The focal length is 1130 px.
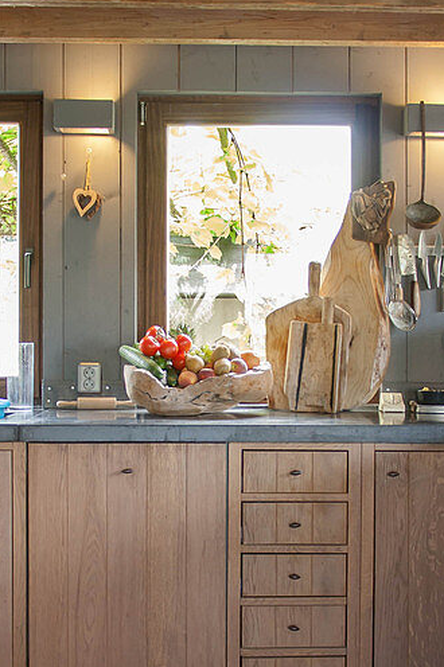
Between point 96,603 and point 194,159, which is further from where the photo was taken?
point 194,159

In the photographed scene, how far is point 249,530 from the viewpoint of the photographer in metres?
3.39

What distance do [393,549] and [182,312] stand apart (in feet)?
4.23

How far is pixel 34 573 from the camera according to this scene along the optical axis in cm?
340

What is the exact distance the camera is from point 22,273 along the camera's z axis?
418 cm

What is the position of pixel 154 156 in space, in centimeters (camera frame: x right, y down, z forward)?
(-25, -64, 423)

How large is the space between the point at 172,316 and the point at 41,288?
0.49 metres

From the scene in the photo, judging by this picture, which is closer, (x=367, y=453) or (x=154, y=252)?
(x=367, y=453)

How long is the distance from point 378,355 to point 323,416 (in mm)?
342

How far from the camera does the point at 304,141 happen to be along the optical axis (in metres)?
4.25

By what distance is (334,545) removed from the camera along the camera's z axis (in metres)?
3.40

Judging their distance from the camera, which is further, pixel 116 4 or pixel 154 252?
pixel 154 252

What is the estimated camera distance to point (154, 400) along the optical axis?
370cm

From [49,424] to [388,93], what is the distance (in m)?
1.77

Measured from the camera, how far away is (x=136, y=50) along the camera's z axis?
4167 millimetres

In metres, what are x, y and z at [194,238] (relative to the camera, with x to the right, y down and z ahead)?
(-0.10, -0.35, 4.23)

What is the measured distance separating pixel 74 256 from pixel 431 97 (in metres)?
1.41

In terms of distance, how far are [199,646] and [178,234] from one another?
157cm

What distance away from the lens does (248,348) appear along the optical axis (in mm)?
4212

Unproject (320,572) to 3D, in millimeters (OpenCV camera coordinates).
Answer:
(303, 730, 3395)

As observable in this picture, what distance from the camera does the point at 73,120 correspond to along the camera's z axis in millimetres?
4103
